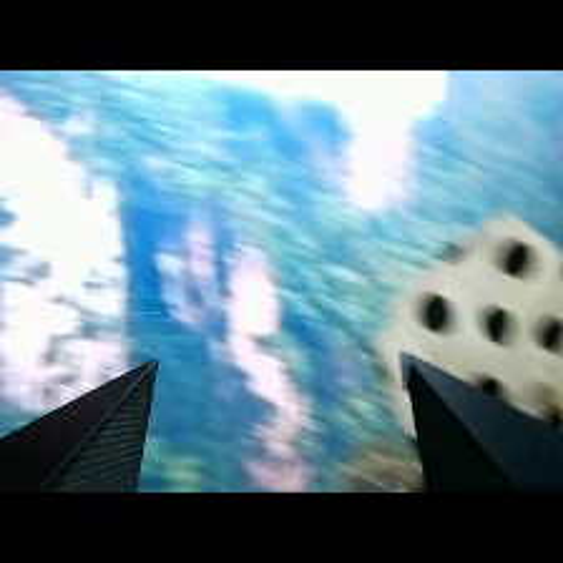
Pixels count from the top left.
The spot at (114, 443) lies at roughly 11.5 centimeters from the camera.
